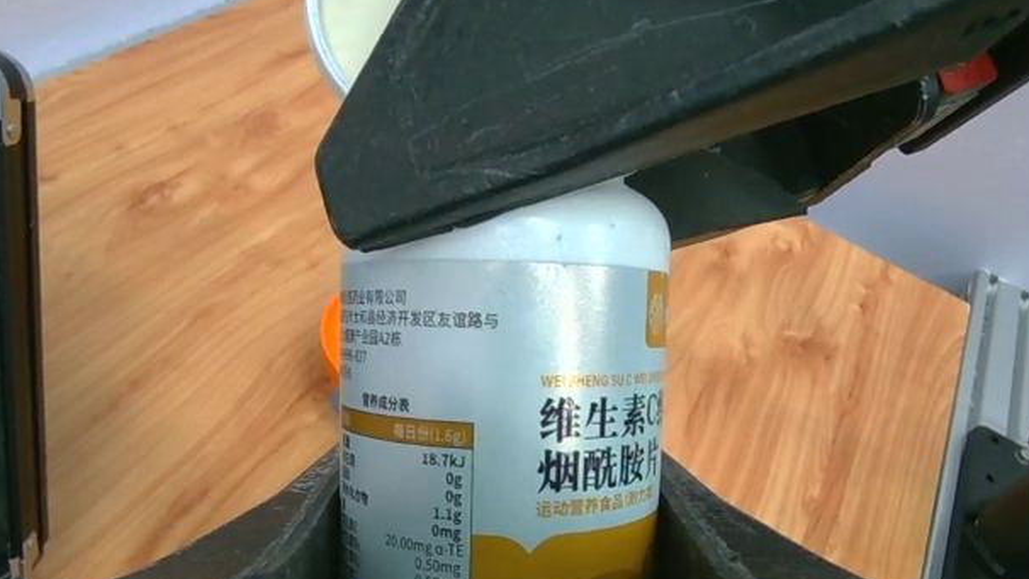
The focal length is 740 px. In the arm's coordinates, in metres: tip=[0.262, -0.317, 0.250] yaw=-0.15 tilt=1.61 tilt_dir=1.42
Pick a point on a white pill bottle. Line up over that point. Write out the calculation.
White pill bottle: pixel (503, 316)
Where the gripper would land: (502, 452)
Error right in the picture ≈ -0.010 m
Error up in the picture ≈ -0.023 m (measured parallel to the ground, though from here the point appears above the landing spot)
Picture right, in the arm's axes = (cos(yaw), sin(yaw)) = (cos(-0.15), sin(-0.15)) = (0.989, -0.149)
Picture up, in the arm's axes = (-sin(yaw), cos(yaw)) = (0.149, 0.989)
Move = error right * picture right + error up * picture up = -0.010 * (0.989, -0.149) + (-0.023) * (0.149, 0.989) = (-0.013, -0.021) m
Target = tip + move = (0.262, -0.317) + (-0.013, -0.021) = (0.249, -0.338) m
Length of the move = sqrt((-0.013)^2 + (-0.021)^2) = 0.025 m
Already lined up (within 0.02 m)? 0.025 >= 0.02, so no
